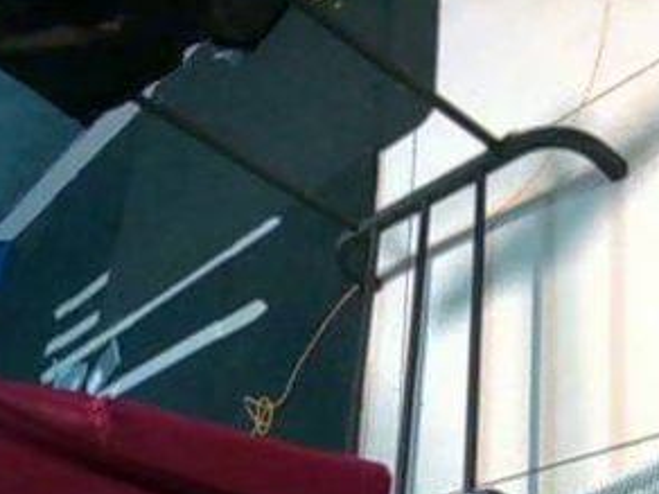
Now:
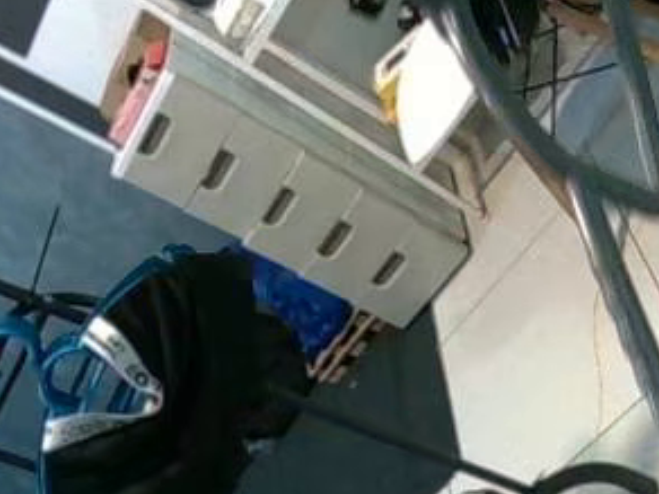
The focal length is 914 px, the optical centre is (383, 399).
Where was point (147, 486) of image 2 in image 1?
[87, 32]
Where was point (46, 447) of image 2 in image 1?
out of view
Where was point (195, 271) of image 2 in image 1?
out of view
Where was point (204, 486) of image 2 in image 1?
[150, 47]
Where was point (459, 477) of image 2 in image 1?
[432, 118]
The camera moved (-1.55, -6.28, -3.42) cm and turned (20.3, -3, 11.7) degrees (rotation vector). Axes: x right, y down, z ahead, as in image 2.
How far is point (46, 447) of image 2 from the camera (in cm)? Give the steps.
Match in image 1: out of view, so can't triangulate
Depth by eye ≈ 98.4 cm
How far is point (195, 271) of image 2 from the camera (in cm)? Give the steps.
Match in image 1: out of view, so can't triangulate
Depth by eye ≈ 97.6 cm
